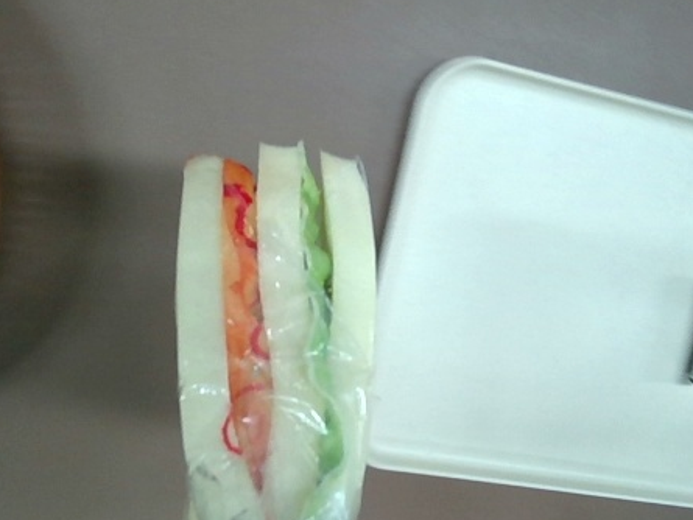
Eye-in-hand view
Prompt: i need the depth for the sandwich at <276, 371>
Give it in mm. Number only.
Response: 120

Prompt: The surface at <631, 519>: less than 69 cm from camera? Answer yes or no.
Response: yes

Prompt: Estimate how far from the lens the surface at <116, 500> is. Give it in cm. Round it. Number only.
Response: 40

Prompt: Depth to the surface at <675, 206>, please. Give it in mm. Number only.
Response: 381

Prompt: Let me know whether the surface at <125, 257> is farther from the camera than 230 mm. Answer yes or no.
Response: yes

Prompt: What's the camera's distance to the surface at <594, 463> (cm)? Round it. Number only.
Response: 42

